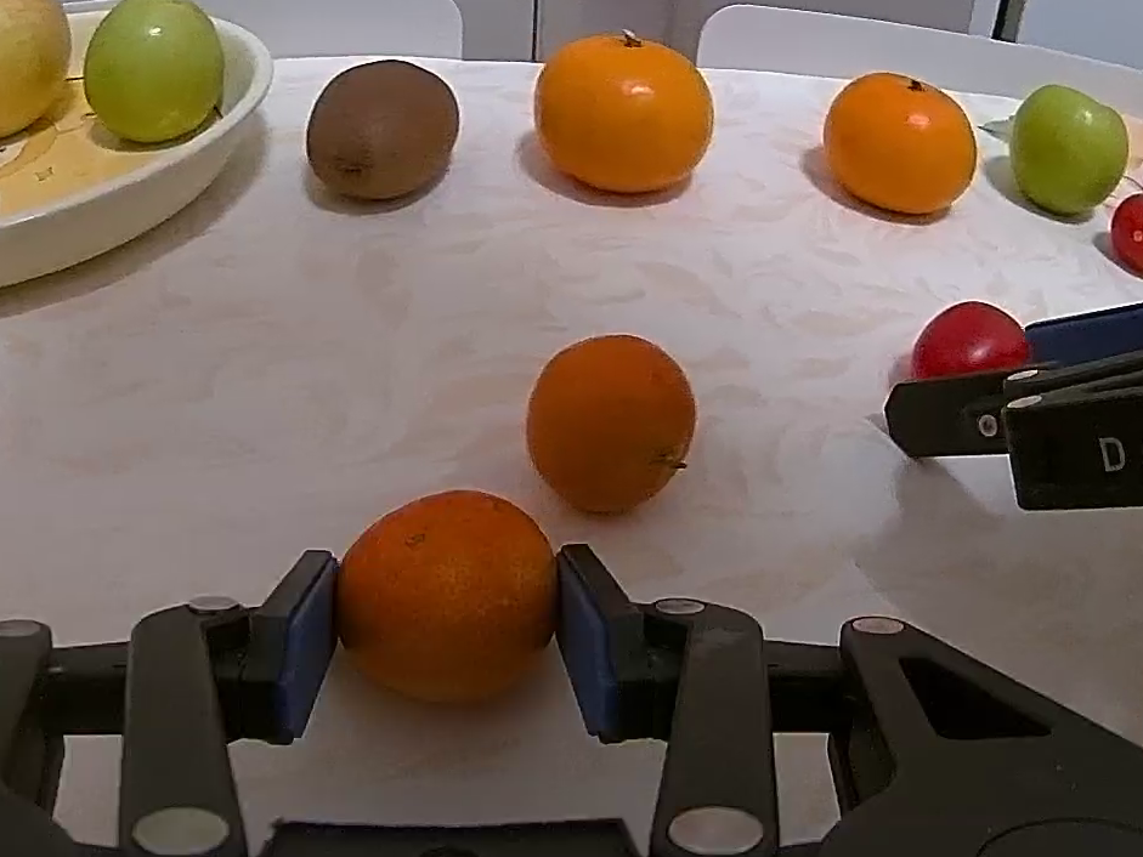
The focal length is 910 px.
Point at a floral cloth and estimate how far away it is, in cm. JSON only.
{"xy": [96, 399], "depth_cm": 22.3}
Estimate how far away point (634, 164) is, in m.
0.28
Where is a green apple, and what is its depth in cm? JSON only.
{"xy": [156, 64], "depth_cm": 29.8}
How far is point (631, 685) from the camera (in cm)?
10.0
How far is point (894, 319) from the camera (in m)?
0.25
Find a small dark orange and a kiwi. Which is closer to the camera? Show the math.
Small dark orange: pixel (448, 594), depth ≈ 13.5 cm
Kiwi: pixel (383, 126), depth ≈ 28.2 cm
Comparison: 13.5 < 28.2
Closer to the camera: small dark orange
